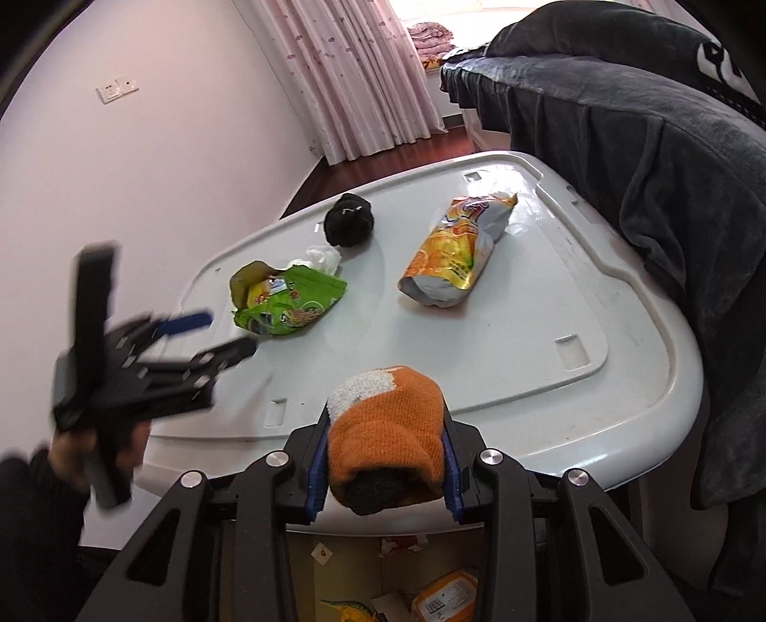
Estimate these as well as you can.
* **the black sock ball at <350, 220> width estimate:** 0.06 meters
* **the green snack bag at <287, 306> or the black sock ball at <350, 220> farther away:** the black sock ball
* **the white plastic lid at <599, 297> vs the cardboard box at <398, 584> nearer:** the white plastic lid
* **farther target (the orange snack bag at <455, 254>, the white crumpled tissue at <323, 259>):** the white crumpled tissue
